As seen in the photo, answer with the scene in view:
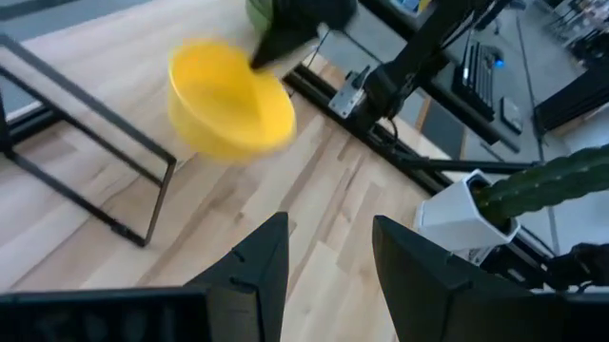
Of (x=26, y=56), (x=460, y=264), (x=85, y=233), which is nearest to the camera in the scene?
(x=460, y=264)

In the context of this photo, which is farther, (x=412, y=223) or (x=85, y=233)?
(x=412, y=223)

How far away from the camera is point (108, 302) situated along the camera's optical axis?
35mm

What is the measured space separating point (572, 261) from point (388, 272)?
911mm

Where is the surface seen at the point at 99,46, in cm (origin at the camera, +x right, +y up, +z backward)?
(-34.1, 21.0, -50.1)

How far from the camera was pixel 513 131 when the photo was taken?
962mm

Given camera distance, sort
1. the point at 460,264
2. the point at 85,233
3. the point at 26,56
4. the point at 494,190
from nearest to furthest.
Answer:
the point at 460,264 < the point at 26,56 < the point at 85,233 < the point at 494,190

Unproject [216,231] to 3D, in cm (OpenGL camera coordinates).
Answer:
(-13.1, -8.3, -44.6)

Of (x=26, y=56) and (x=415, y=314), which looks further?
(x=26, y=56)

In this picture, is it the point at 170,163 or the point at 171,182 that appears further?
the point at 171,182

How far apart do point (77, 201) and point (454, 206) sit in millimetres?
583

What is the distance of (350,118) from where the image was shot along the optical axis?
687 millimetres

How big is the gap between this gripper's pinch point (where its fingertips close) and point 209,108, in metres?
0.232

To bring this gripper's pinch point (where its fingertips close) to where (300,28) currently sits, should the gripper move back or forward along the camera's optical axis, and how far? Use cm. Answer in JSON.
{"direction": "forward", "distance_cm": 16.9}

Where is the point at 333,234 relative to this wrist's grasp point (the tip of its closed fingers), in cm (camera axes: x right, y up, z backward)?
(3.6, -8.6, -42.6)

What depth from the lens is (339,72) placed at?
80.1cm

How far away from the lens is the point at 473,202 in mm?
523

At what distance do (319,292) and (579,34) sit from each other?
551.8 cm

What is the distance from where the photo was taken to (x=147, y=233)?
0.366 m

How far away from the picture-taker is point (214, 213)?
459mm

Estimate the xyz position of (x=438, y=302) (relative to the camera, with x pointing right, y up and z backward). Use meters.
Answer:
(0.027, -0.027, -0.064)

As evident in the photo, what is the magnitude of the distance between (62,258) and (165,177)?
19.1 centimetres

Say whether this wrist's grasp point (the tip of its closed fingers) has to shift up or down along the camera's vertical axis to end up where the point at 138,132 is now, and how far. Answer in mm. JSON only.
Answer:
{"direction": "up", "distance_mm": 55}

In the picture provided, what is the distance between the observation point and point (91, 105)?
0.871 ft

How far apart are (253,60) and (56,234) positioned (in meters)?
0.309

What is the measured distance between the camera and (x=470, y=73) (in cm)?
96.7

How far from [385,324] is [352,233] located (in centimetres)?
15.6
